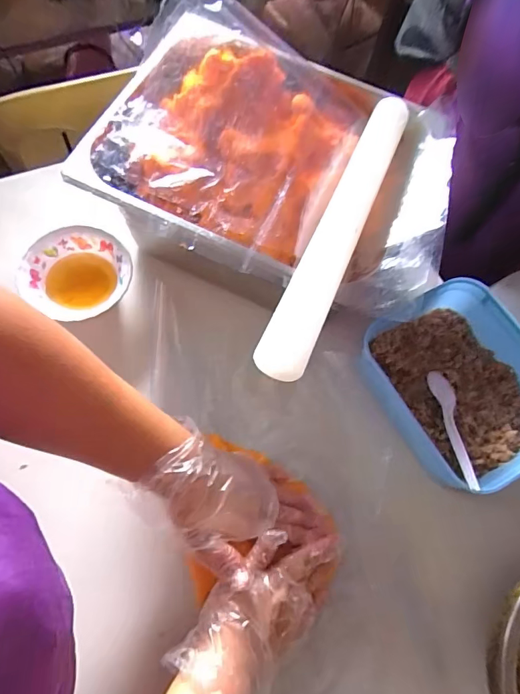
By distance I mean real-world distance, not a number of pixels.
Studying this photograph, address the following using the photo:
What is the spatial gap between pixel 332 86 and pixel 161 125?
185 mm

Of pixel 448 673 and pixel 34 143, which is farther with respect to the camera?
pixel 34 143

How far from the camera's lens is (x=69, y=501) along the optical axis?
16.02 inches

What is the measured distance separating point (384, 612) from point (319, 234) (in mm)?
357

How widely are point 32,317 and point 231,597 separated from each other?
26.8 cm

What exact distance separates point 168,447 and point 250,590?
13.4 centimetres

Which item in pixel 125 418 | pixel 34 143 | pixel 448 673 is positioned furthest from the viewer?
pixel 34 143

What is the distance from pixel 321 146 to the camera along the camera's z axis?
1.496ft

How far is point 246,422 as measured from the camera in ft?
1.567

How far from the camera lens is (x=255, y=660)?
1.105ft

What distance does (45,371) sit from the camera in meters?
0.294

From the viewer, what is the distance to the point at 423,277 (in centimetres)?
37.4

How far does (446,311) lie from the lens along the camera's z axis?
1.685ft

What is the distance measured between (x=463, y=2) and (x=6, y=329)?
60.3 cm

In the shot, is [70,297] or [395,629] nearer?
[395,629]

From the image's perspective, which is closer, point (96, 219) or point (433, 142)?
point (433, 142)

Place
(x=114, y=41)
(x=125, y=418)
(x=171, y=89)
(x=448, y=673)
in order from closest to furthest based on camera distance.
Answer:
(x=125, y=418)
(x=448, y=673)
(x=171, y=89)
(x=114, y=41)

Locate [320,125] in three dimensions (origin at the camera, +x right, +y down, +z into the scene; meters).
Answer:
(0.064, -0.233, 0.457)

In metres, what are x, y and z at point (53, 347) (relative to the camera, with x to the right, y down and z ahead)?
(-0.141, 0.000, 0.297)

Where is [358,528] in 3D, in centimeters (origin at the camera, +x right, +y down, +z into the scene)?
(9.9, 18.3, 43.7)

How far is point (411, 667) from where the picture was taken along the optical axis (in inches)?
15.28

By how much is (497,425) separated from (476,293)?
14.6 cm

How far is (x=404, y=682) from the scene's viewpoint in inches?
15.05
